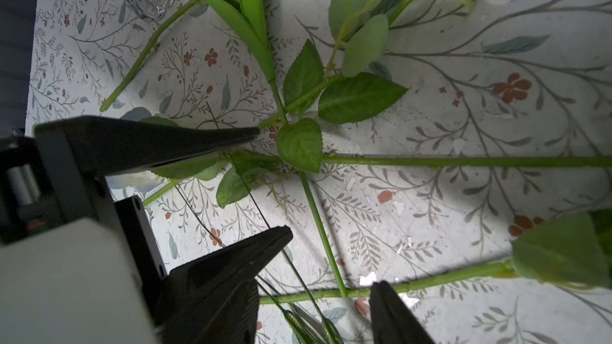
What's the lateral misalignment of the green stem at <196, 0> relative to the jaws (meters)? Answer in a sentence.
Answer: The side-to-side move that centers the gripper on the green stem at <196, 0> is 0.12 m left.
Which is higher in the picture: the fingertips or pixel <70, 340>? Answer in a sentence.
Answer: The fingertips are higher in the picture.
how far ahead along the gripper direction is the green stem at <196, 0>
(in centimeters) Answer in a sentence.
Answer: For the fingertips to be even with the green stem at <196, 0>, the arm must advance 21 cm.
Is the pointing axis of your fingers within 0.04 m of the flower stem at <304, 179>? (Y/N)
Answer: Y
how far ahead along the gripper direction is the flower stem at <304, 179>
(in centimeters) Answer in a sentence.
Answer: For the fingertips to be even with the flower stem at <304, 179>, the arm must advance 10 cm.
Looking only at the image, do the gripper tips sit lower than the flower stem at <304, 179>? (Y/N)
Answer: Y.
